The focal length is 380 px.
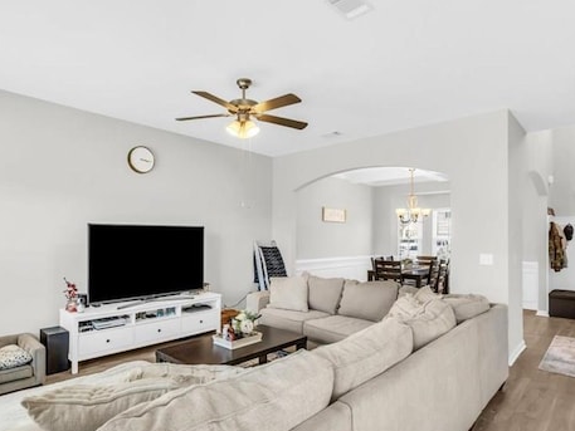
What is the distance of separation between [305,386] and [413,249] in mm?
8776

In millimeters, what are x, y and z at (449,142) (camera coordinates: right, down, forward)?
(1820, -814, 4495)

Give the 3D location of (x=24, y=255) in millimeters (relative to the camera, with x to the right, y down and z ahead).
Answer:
(-2626, 403, 3536)

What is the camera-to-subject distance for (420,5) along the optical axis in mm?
2360

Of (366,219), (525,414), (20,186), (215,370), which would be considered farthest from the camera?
(366,219)

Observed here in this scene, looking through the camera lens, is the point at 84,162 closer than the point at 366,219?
Yes

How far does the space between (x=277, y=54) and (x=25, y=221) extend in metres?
2.91

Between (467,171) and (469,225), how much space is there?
23.4 inches

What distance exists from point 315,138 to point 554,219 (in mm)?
4944

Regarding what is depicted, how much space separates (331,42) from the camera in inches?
108

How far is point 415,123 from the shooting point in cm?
463

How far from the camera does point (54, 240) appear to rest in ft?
12.3

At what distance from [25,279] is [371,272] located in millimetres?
6061

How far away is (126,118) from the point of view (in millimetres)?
4331

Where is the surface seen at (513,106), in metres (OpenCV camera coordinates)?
(2.26, -1.09, 4.06)

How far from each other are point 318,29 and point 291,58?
1.38 ft

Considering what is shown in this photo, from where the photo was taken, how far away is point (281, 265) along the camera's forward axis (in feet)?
19.6

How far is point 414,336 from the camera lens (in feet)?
6.89

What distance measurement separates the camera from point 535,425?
280cm

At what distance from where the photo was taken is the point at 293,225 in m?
6.09

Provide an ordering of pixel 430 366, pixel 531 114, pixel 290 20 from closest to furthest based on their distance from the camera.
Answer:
1. pixel 430 366
2. pixel 290 20
3. pixel 531 114

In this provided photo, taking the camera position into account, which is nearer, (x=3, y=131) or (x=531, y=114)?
(x=3, y=131)

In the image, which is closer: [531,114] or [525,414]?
[525,414]
